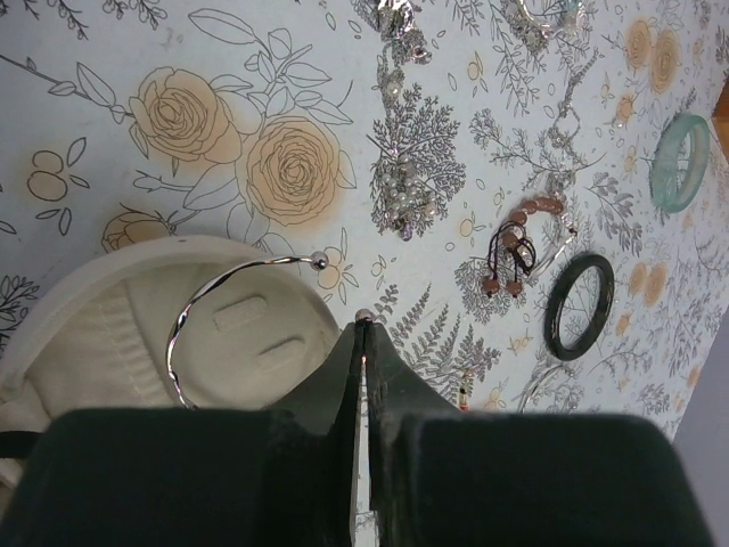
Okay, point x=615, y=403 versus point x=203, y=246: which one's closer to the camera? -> Point x=203, y=246.
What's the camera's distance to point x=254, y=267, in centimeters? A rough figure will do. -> 14 centimetres.
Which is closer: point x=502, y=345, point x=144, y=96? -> Point x=144, y=96.
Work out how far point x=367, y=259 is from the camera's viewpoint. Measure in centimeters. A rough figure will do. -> 19 centimetres.
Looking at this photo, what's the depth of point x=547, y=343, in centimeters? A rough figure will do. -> 30 centimetres.
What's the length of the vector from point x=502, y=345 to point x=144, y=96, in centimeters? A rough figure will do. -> 22 centimetres.
